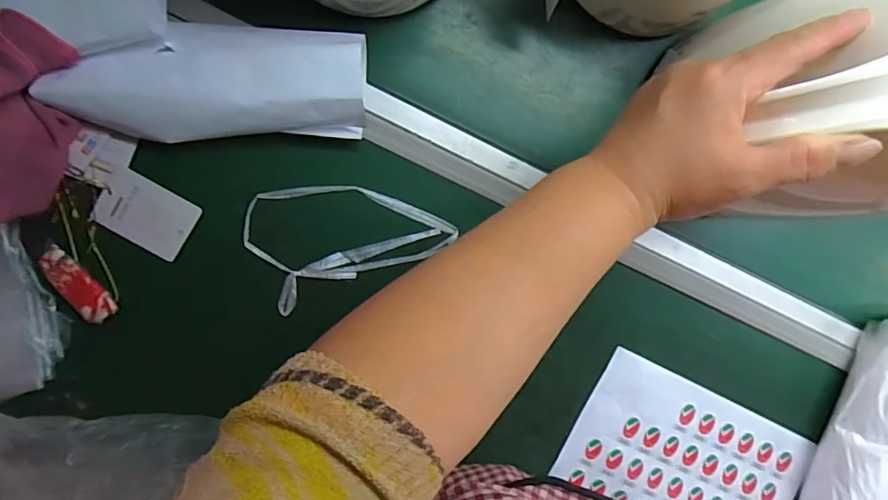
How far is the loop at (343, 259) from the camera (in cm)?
42.5
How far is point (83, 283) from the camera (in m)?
0.392
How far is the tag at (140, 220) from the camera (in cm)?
40.0
